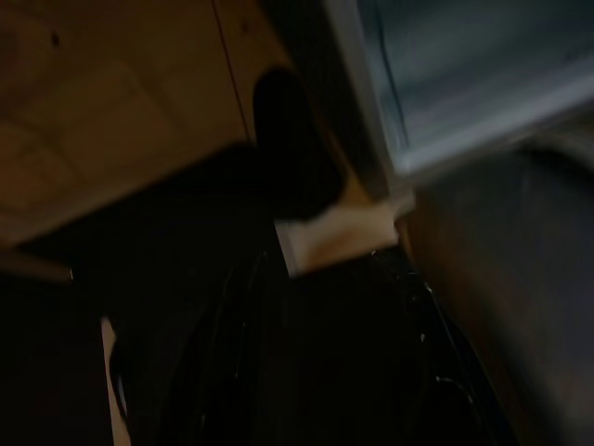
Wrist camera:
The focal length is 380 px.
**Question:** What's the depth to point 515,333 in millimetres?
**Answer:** around 92 millimetres

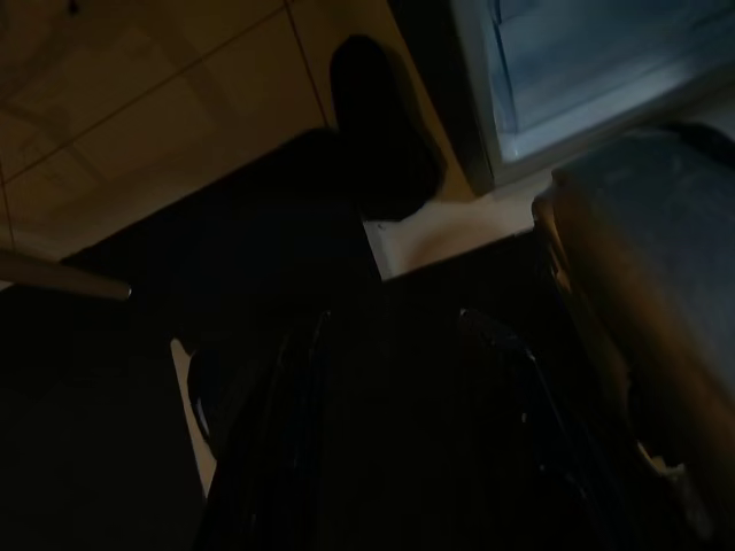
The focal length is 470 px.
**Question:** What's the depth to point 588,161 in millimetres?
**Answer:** around 207 millimetres

